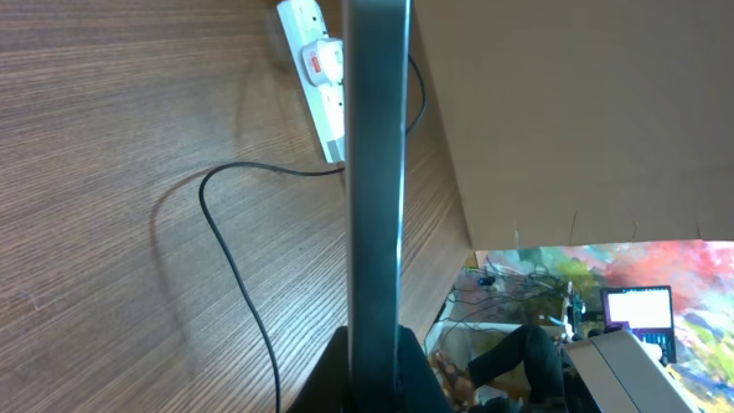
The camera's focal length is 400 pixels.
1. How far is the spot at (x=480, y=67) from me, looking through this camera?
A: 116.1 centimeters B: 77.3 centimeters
B
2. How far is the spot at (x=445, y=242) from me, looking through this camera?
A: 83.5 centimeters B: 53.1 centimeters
A
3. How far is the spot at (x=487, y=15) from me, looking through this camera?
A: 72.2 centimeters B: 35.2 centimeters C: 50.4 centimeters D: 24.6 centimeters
A
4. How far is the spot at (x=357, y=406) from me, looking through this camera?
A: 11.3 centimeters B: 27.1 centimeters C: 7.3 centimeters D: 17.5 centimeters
C
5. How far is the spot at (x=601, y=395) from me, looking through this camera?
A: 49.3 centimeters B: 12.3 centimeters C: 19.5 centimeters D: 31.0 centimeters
B
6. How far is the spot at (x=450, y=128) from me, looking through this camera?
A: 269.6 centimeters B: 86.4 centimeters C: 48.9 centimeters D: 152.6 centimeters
B
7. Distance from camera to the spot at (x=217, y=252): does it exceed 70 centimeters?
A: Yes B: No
B
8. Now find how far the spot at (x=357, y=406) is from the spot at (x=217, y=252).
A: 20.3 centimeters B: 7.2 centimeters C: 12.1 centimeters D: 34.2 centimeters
D
